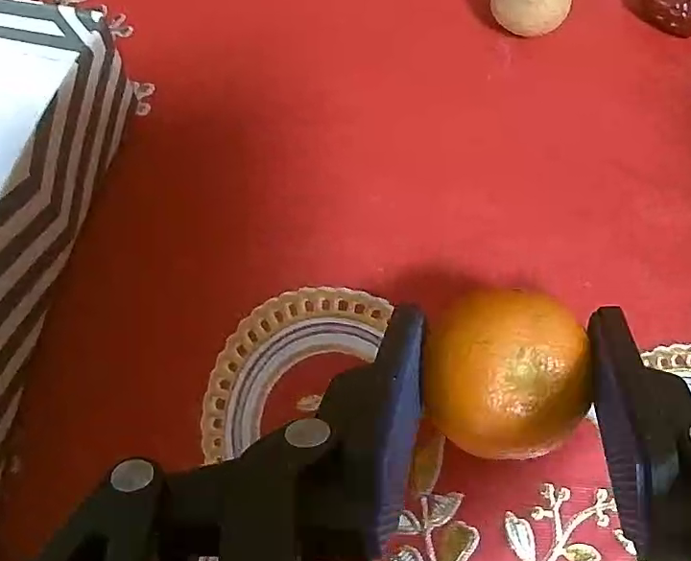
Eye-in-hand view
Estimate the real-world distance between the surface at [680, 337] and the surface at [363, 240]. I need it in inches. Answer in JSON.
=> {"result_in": 3}
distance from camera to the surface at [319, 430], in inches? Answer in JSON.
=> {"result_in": 3}
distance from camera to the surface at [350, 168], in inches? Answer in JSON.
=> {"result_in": 6}
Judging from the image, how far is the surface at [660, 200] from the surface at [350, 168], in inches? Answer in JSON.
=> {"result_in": 4}
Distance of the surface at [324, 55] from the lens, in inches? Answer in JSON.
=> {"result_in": 7}
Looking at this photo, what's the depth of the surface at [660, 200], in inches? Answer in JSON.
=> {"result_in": 6}
